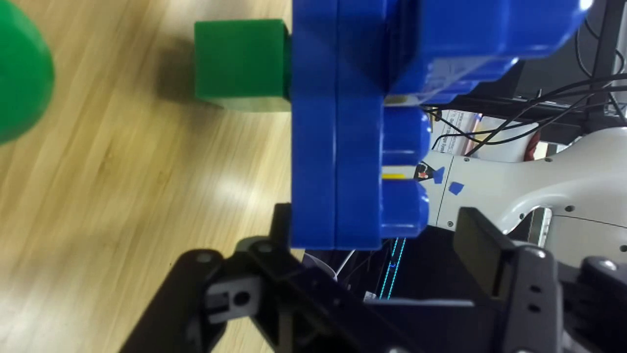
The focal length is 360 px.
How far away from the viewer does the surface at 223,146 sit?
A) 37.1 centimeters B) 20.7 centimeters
B) 20.7 centimeters
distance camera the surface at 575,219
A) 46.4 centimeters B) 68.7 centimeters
A) 46.4 centimeters
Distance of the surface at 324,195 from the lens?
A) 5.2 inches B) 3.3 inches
A) 5.2 inches
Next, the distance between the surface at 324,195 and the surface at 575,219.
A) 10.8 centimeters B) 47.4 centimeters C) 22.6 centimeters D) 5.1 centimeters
B) 47.4 centimeters
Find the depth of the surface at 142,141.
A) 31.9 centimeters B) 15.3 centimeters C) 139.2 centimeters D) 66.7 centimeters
B) 15.3 centimeters
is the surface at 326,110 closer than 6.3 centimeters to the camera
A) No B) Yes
A) No
